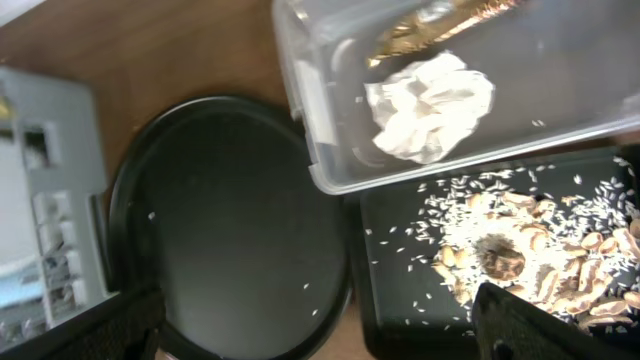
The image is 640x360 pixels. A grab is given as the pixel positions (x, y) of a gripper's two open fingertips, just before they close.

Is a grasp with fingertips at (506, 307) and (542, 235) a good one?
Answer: No

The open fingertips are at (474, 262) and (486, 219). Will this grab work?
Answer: No

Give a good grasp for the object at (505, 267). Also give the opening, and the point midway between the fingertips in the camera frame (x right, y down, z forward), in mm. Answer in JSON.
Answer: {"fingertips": [[499, 285], [512, 242]], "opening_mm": 46, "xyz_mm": [185, 84, 316]}

